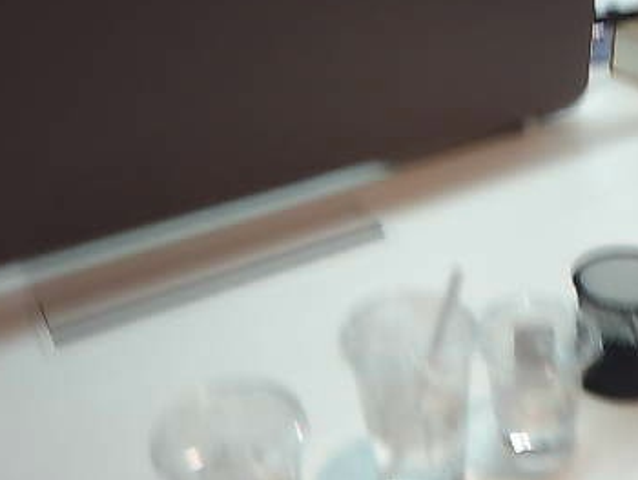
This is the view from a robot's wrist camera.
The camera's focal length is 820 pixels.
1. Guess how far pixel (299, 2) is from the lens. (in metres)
0.958
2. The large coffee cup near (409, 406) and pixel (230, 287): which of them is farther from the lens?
pixel (230, 287)
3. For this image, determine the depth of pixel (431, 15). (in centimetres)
103.6
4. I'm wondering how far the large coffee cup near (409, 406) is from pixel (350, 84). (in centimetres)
57.9
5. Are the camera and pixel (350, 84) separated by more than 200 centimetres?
No.
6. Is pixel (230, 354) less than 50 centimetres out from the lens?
No.
